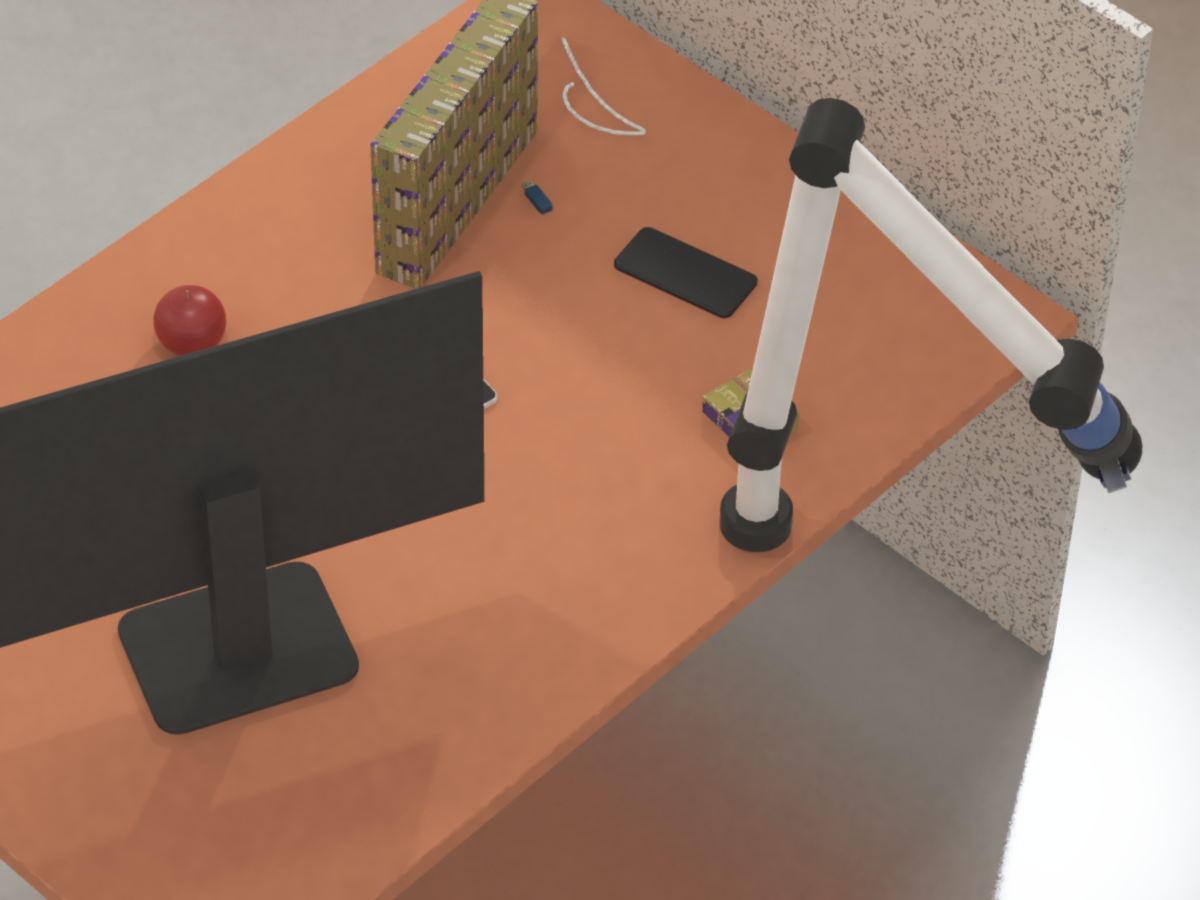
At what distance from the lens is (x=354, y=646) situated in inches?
164.03

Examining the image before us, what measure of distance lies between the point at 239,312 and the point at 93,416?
0.680m

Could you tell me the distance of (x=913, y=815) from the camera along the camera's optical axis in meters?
4.804

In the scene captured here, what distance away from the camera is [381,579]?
4.226 m

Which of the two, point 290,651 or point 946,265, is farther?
point 290,651

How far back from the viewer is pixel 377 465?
4.028 meters

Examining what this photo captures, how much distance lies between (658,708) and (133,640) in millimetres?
940

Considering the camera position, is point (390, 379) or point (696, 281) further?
point (696, 281)

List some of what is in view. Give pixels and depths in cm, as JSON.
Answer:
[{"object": "phone", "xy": [685, 272], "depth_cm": 451.5}, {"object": "plug", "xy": [537, 197], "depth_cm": 458.7}]

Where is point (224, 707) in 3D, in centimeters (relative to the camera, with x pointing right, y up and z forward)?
(-38.4, -26.3, 409.9)

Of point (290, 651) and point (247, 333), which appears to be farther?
point (247, 333)

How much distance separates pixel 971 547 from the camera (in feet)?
16.230

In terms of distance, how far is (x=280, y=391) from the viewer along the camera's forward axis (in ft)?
12.763

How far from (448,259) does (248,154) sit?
287 millimetres

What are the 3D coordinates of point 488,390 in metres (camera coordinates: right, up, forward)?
(-0.122, 0.065, 4.393)

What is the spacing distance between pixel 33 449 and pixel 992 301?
0.920m

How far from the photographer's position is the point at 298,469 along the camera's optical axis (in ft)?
13.074

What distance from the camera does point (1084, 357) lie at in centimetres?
378.9
